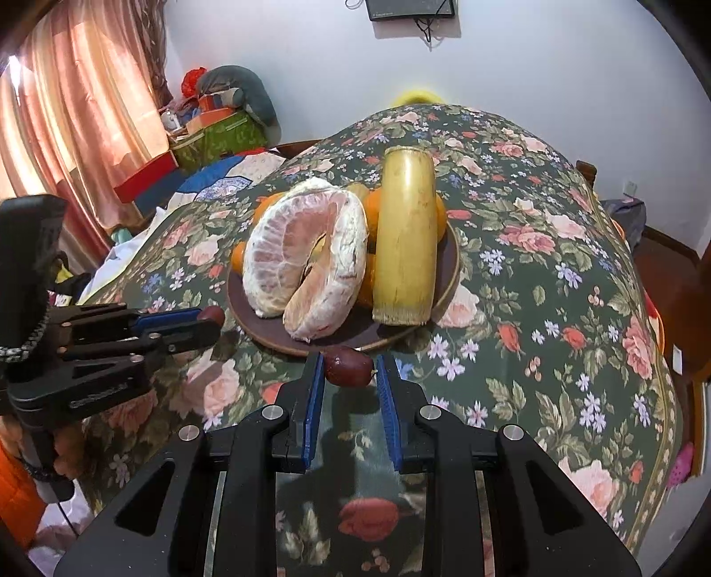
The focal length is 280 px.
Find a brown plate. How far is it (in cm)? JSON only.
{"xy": [361, 333], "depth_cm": 17.3}
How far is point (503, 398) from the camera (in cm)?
13.2
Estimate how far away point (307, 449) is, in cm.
6.7
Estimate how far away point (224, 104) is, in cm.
123.8
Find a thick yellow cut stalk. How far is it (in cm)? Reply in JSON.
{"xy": [405, 251], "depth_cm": 14.2}
